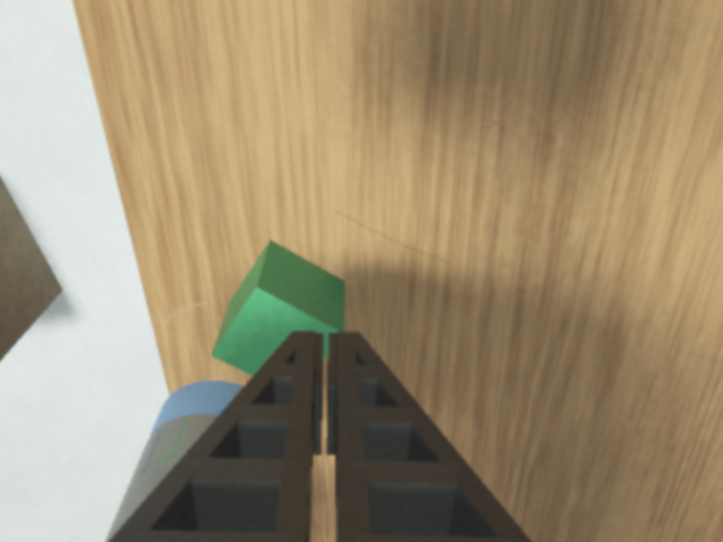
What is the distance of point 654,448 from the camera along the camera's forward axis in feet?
0.635

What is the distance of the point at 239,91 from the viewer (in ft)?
0.416

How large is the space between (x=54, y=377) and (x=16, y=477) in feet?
0.195

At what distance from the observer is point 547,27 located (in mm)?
122

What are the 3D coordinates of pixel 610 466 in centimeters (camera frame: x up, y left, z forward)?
(-6.8, -8.7, 19.8)

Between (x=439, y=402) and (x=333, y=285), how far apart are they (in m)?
0.061

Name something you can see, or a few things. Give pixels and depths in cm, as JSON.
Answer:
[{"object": "cube", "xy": [277, 308], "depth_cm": 13.0}]

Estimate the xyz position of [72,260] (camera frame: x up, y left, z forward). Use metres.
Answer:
(0.003, 0.087, 0.152)

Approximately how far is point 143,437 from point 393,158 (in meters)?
0.136

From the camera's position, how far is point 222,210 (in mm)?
143

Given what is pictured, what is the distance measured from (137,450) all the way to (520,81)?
178 mm

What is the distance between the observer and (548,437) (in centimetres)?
19.0

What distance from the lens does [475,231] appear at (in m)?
0.149

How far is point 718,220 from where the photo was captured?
0.149 metres

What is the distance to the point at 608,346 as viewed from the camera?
6.70 inches
